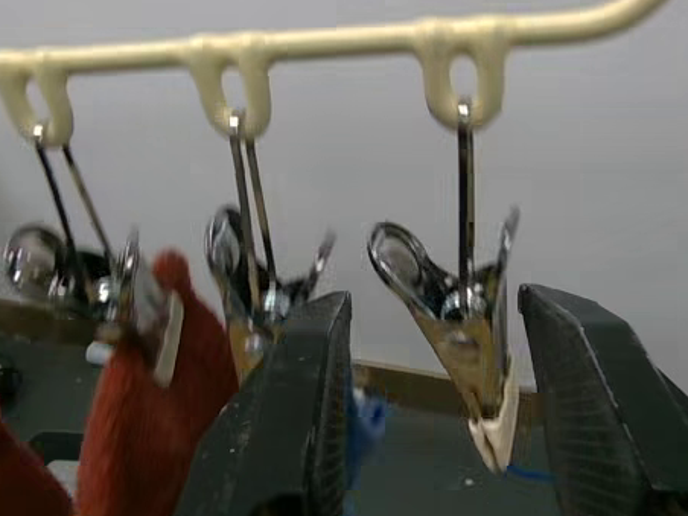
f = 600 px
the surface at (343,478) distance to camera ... 8.3 centimeters
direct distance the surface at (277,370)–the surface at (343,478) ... 1.9 centimeters
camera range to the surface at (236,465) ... 6.6 centimeters
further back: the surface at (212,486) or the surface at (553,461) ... The surface at (553,461)
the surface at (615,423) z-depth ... 6.6 centimeters
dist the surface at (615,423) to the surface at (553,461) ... 2.5 centimeters
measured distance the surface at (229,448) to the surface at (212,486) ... 0.5 centimeters
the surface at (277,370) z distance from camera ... 7.7 centimeters
